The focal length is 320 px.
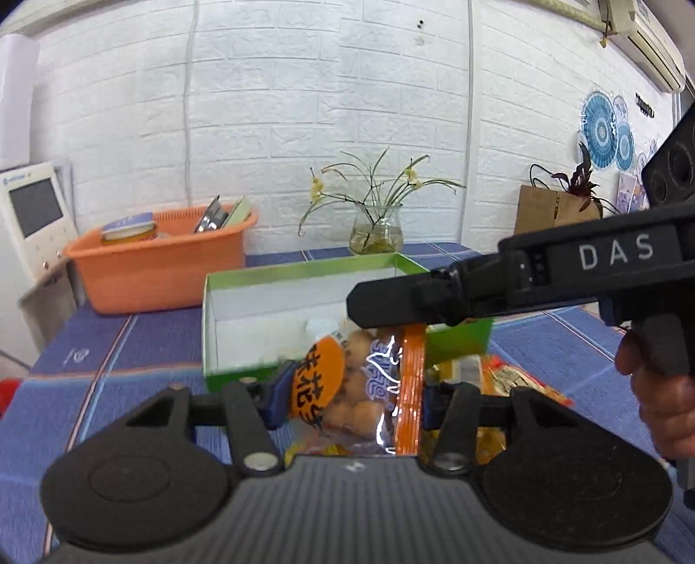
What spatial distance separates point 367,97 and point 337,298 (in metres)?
0.46

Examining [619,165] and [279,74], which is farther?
[619,165]

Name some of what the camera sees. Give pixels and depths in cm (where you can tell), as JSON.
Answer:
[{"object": "orange basin", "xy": [160, 269], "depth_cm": 38.0}, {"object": "blue tablecloth", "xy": [130, 347], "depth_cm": 33.4}, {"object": "clear snack bag", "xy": [360, 382]}, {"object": "green box", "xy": [230, 368]}]

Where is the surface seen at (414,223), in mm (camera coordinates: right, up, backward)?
(137, 161, -779)

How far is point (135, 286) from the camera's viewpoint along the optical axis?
15.00 inches

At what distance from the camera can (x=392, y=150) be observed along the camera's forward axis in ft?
2.26

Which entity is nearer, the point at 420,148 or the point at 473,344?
the point at 473,344

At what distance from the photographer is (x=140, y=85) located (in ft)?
1.47

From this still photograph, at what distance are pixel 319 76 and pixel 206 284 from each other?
1.642ft

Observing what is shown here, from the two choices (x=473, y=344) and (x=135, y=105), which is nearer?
(x=473, y=344)

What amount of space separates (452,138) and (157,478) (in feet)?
2.74

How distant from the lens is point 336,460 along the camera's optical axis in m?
0.06

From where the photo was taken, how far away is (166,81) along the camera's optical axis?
46.9 cm

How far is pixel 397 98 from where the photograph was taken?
64.0 centimetres

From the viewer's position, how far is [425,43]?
597 mm

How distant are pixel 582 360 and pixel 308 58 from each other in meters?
0.73

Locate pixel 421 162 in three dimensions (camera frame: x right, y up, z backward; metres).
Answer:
(0.149, 0.299, -0.720)

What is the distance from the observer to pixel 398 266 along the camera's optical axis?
0.48 meters
